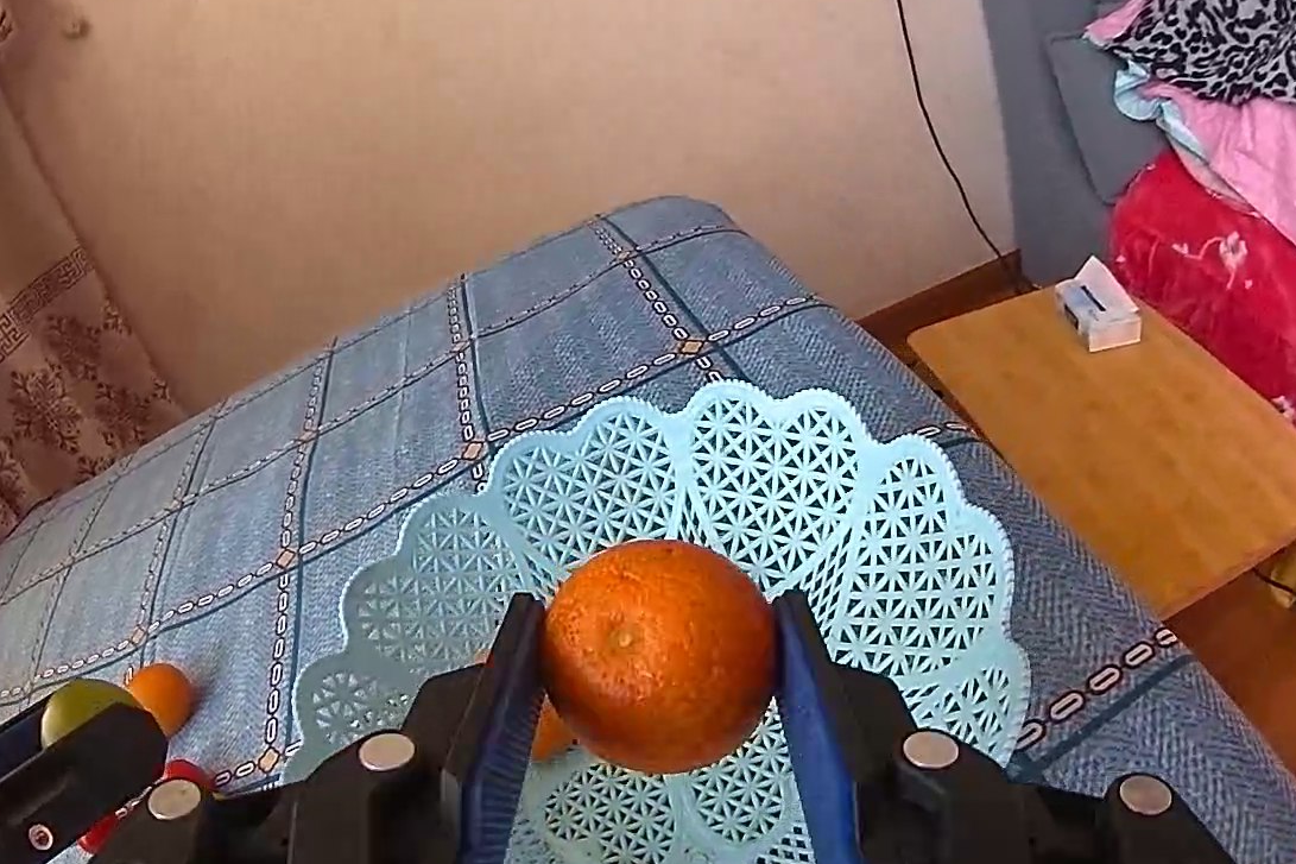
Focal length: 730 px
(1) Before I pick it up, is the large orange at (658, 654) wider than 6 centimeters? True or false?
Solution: false
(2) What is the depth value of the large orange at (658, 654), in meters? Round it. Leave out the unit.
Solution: 0.10
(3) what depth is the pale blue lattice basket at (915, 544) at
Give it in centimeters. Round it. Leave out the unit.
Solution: 20
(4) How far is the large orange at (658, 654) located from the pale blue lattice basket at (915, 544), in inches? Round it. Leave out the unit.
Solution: 5
